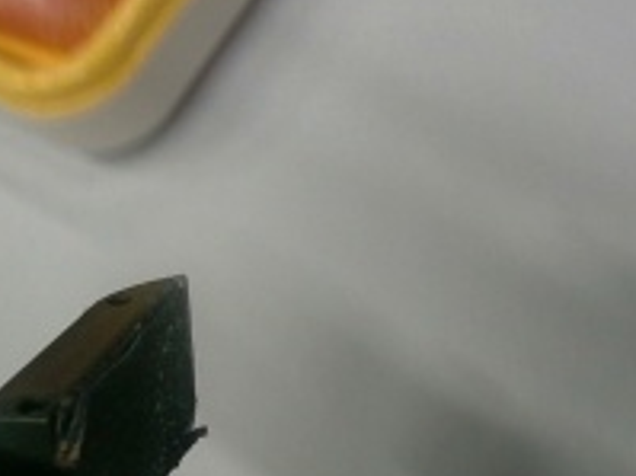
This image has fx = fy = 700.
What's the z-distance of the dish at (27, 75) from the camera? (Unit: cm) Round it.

About 16 cm.

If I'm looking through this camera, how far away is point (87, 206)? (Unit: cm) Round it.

Estimated at 19 cm.

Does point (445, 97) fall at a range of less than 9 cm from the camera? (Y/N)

N

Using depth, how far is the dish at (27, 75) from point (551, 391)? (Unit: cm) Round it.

Roughly 13 cm.

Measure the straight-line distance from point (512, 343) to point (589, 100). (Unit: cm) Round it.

My estimate is 7 cm.

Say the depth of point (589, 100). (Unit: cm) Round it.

Roughly 17 cm.

